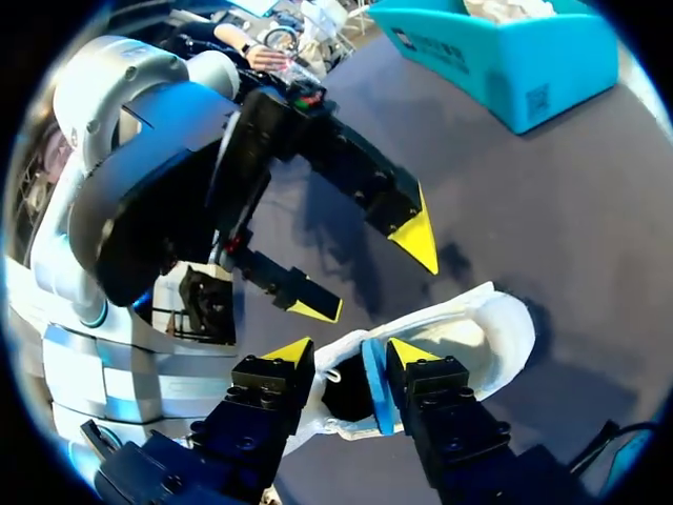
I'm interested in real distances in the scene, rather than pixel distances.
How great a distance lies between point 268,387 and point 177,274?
313.1 cm

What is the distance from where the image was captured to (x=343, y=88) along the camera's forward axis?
42.1cm

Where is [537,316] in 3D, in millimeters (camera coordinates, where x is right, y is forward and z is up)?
(168, 142, -52)

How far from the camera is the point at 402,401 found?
0.269 ft

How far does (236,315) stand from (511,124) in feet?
2.062

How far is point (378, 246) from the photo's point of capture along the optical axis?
26.9 cm

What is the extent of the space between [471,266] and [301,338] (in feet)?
0.841

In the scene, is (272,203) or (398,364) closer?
(398,364)

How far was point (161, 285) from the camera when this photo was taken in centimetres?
204.5

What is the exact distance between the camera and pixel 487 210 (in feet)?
0.631

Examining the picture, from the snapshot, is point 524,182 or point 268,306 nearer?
point 524,182

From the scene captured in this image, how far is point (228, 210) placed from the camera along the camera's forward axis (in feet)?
0.326

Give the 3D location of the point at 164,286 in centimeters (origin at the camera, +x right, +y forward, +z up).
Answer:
(-240.2, 208.3, -35.9)

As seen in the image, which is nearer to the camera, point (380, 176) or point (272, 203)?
point (380, 176)

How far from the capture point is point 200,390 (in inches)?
19.96

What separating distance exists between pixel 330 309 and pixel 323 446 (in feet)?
0.856

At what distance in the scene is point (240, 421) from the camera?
50mm

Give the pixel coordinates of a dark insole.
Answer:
[345, 398]
